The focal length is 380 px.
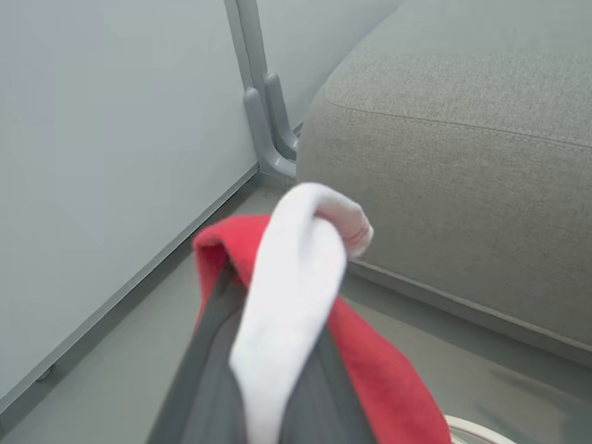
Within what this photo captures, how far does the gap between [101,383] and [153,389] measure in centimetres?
9.3

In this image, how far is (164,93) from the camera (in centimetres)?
54.3

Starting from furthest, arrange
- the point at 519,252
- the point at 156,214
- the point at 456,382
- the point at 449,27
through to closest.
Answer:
the point at 156,214, the point at 456,382, the point at 449,27, the point at 519,252

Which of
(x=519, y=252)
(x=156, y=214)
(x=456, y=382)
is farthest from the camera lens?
(x=156, y=214)

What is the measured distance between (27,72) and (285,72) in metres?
0.516

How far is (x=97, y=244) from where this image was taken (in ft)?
1.720

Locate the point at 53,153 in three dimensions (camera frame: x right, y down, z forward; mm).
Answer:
(-302, -86, 429)

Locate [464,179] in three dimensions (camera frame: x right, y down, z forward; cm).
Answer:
(16.1, -4.2, 37.8)

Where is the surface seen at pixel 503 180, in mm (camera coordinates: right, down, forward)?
(190, -38, 361)

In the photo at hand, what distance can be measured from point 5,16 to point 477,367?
2.335 feet

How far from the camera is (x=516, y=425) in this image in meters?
0.477

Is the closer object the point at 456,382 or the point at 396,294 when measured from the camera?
the point at 456,382

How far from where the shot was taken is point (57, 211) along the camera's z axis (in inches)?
17.96

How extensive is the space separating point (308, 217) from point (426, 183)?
0.336 m

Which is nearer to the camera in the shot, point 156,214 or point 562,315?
point 562,315

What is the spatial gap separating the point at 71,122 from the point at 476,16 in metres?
0.518

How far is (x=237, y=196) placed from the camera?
845mm

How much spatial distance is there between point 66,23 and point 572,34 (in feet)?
1.809

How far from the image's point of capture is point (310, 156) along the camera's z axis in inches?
18.83

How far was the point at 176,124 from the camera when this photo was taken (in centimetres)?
58.2

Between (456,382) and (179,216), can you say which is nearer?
(456,382)

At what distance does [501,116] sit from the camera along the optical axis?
1.189 feet

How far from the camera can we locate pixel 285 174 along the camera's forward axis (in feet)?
2.549
